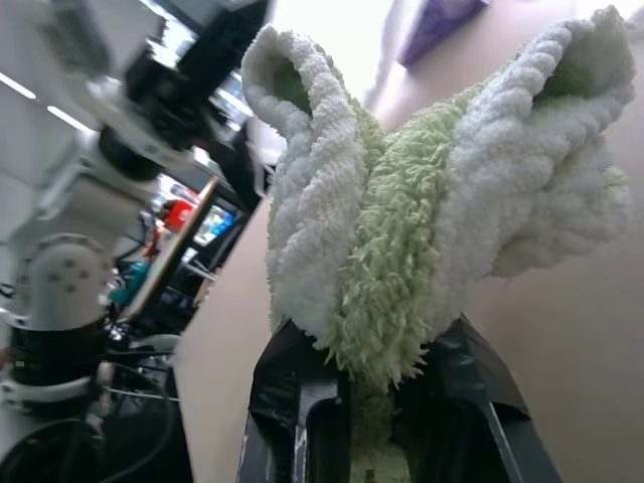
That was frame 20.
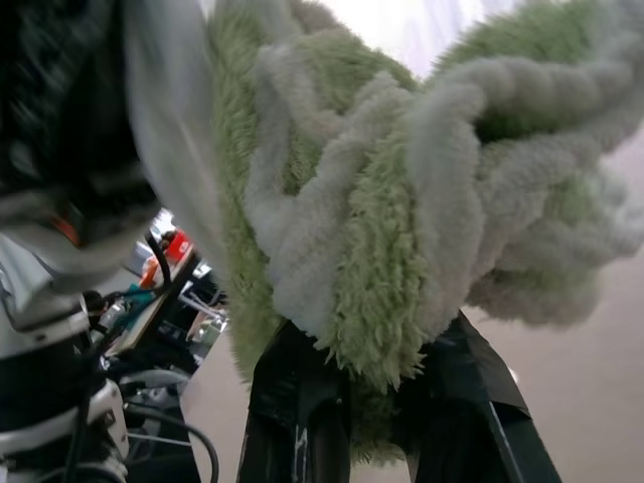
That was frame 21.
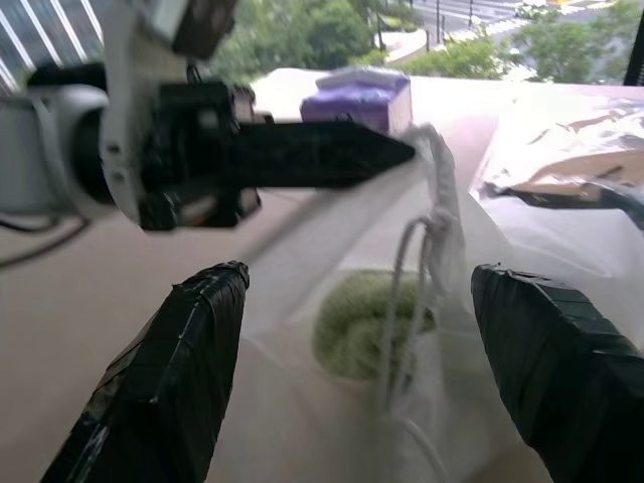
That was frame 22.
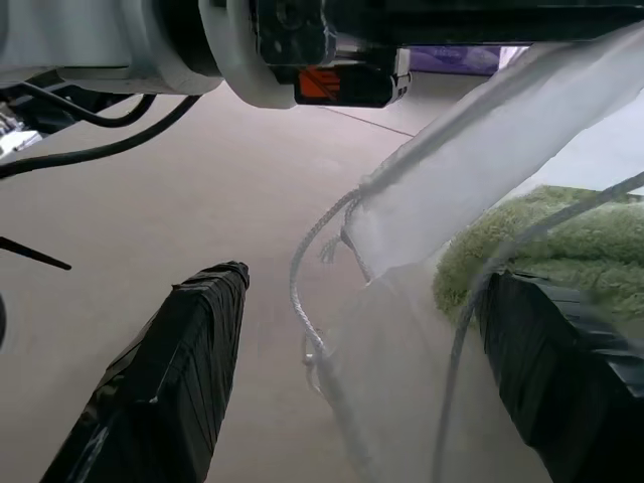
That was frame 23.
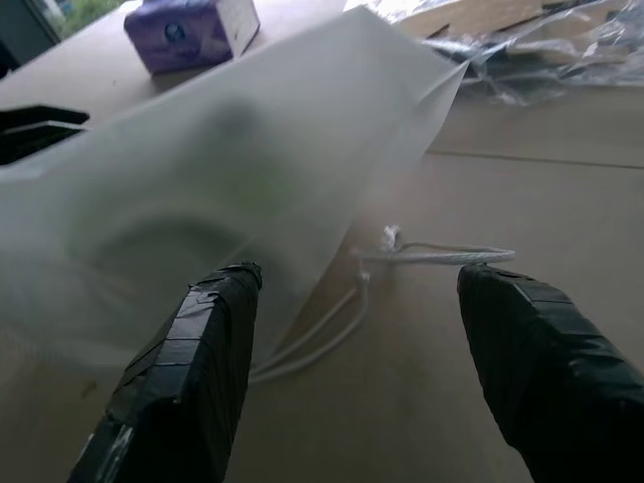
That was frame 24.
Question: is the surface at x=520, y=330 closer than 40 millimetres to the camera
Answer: no

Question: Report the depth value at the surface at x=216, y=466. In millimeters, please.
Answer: approx. 63 millimetres

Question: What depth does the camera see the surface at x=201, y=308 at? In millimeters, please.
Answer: approx. 69 millimetres

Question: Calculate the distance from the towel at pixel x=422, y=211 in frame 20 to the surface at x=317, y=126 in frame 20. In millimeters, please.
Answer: approx. 25 millimetres

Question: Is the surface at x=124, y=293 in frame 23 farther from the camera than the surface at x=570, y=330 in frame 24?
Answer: yes

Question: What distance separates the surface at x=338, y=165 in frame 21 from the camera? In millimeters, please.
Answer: approx. 64 millimetres

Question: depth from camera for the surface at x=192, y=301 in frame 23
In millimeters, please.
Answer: approx. 73 millimetres

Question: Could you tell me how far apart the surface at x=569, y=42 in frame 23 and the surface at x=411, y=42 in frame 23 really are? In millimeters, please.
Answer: approx. 33 millimetres

